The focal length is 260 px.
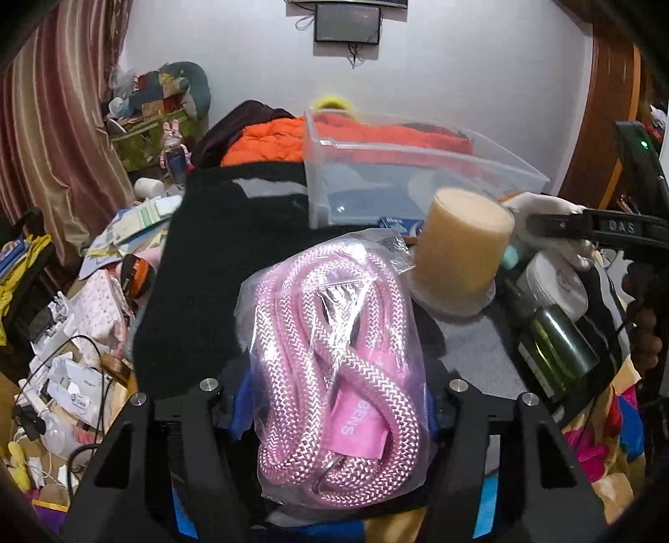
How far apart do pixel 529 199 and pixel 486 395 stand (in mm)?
179

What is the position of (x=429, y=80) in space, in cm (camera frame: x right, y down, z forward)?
(63.4, -127.7, 129.6)

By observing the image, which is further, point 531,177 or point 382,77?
point 382,77

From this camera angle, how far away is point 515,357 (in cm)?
12.9

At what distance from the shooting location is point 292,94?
1405mm

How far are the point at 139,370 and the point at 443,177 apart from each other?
9.89 inches

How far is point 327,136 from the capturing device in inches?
11.40

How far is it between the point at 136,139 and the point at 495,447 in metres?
1.915

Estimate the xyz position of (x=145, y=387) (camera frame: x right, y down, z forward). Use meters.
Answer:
(-0.100, 0.062, 0.097)

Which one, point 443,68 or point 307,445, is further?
point 443,68

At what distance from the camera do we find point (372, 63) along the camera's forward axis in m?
1.247

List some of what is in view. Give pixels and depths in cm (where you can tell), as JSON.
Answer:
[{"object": "dark green bottle", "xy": [551, 346]}, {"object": "tan cylinder", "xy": [464, 247], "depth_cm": 12.3}, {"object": "white jar", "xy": [551, 284], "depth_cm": 13.7}, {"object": "bin", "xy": [418, 166], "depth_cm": 18.0}]

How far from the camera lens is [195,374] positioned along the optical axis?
0.367 ft

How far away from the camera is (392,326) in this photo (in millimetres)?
100

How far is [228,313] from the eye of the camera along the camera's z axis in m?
0.143

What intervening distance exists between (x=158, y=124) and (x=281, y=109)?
3.048 feet

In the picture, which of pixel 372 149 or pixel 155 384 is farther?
pixel 372 149

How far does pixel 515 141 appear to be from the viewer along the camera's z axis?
1.520 m
